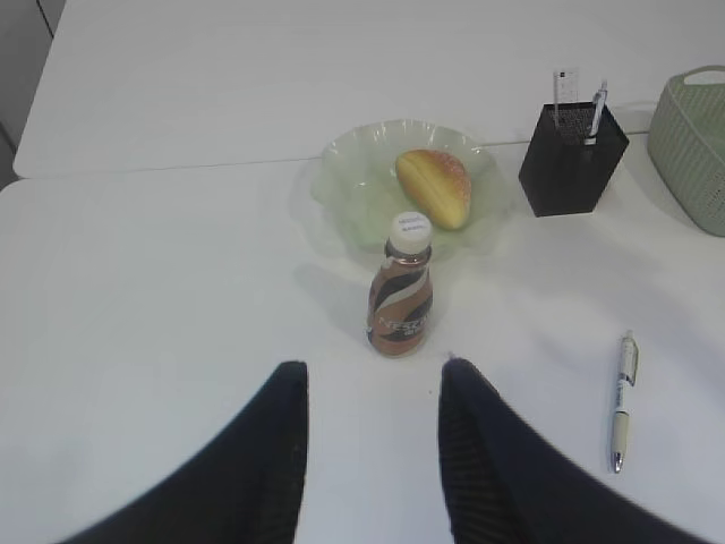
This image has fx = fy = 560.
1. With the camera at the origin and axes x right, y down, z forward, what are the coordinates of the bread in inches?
3.1, -3.3, 24.0
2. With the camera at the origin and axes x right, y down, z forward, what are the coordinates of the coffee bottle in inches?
1.2, 1.2, 17.9
